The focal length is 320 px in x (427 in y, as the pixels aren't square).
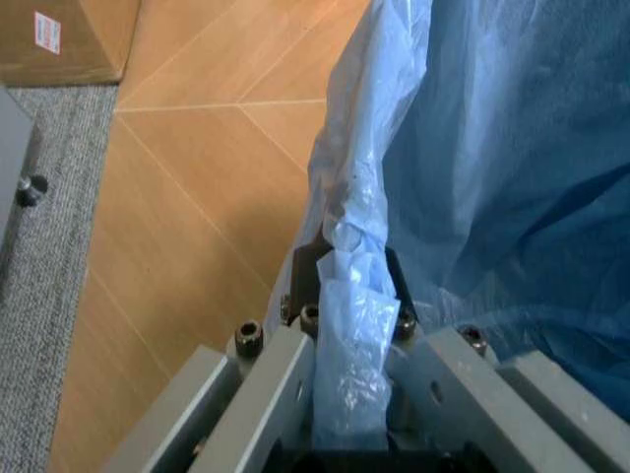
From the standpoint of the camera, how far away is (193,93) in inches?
20.64

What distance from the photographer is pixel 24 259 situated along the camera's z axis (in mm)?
420

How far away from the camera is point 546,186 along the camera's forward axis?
19.8 centimetres

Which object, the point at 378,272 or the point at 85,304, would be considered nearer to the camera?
the point at 378,272

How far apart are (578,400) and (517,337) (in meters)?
0.202

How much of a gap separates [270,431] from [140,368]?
1.261 feet

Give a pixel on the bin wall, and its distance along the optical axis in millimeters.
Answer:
(512, 177), 205 millimeters

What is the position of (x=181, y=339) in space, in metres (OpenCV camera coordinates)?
(-0.165, 0.095, 0.397)

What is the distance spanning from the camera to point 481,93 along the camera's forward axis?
0.174 m

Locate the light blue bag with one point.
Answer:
(358, 296)

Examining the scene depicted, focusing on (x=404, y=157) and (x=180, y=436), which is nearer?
(x=180, y=436)

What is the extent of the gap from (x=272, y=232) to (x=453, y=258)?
0.267 meters

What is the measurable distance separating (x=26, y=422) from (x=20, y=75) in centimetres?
39.3

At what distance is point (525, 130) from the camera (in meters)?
0.186

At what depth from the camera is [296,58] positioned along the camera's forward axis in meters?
0.562

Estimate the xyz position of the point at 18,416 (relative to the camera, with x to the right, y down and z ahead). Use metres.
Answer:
(-0.339, 0.154, 0.362)

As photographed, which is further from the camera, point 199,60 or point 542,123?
point 199,60

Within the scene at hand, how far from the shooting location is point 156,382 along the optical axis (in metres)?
0.379

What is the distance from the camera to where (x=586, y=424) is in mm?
63
